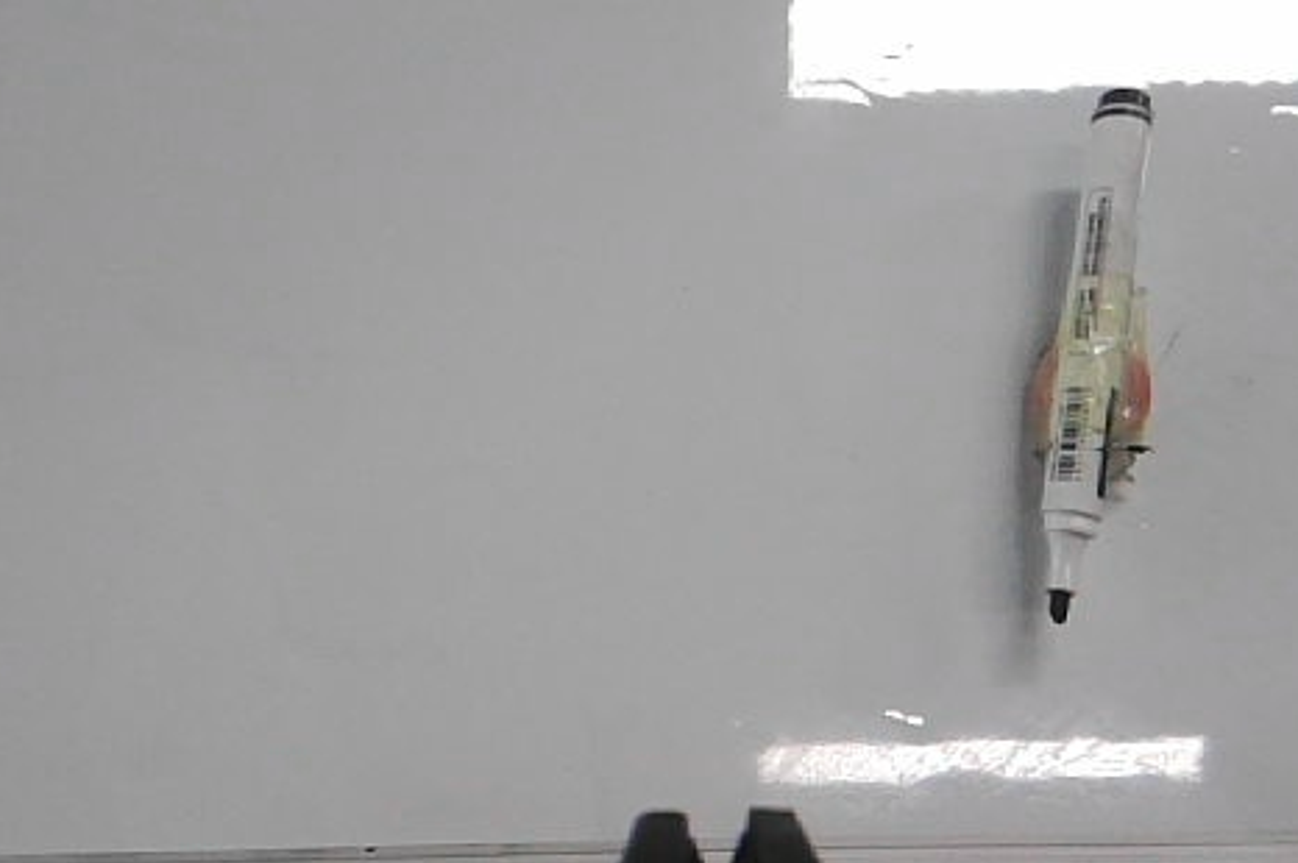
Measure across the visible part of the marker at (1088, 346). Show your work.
True size ~ 11.3 cm
Edges: (1087, 550), (1091, 113)
Size in the image = sqrt((1091 - 1087)**2 + (550 - 113)**2) = 437 px
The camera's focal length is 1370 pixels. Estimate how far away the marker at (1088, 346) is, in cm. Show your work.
Distance from the camera = focal length * true size / size in the image = 1370 * 11.3 / 437 = 35.4 cm
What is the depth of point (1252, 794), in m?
0.336
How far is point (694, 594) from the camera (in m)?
0.341
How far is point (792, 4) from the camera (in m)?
0.385
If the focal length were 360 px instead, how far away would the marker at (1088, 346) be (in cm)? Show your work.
Distance from the camera = focal length * true size / size in the image = 360 * 11.3 / 437 = 9.3 cm
